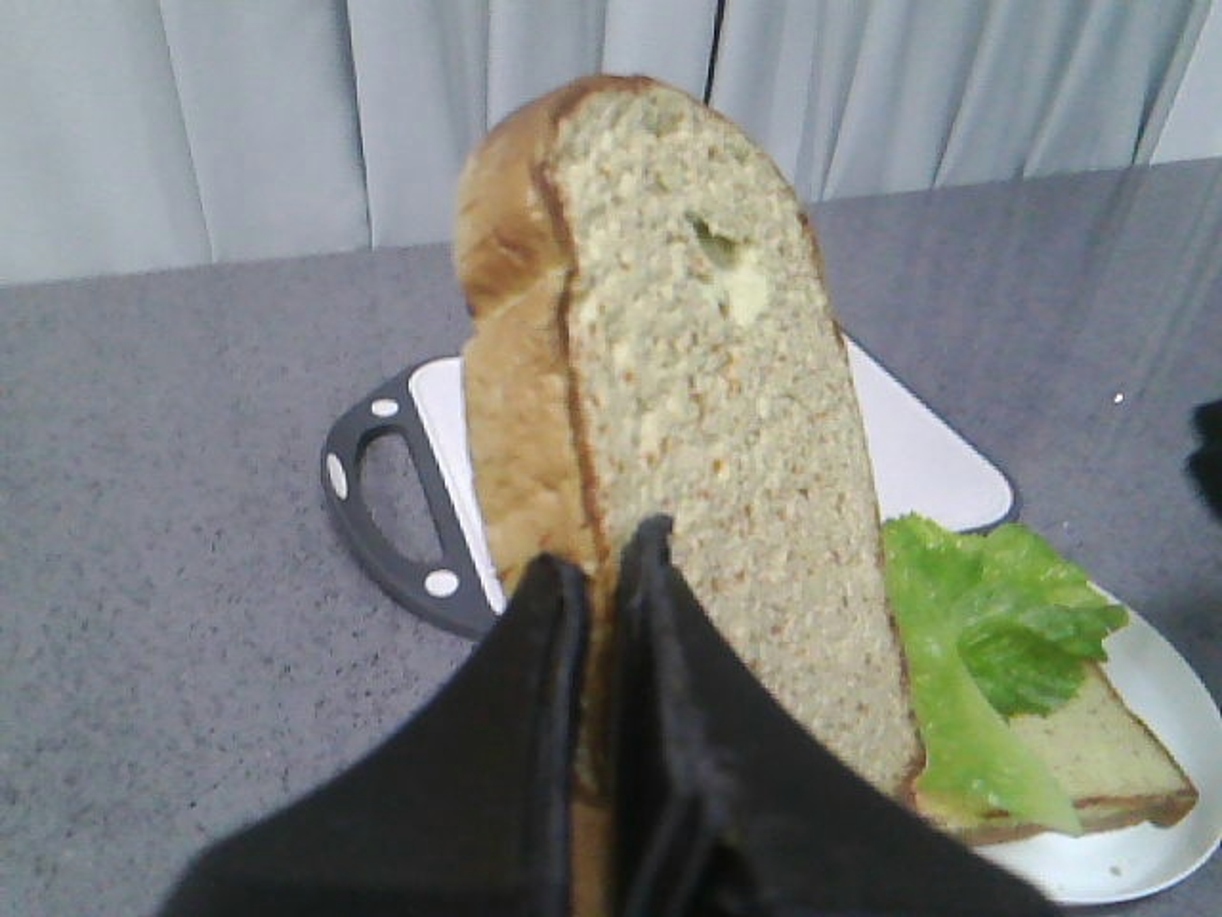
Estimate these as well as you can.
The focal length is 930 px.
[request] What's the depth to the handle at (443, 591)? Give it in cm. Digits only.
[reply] 43.3
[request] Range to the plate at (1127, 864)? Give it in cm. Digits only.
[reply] 34.9
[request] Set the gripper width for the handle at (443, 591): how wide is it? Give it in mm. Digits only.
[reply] 60
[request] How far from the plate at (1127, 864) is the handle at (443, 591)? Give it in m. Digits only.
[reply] 0.294
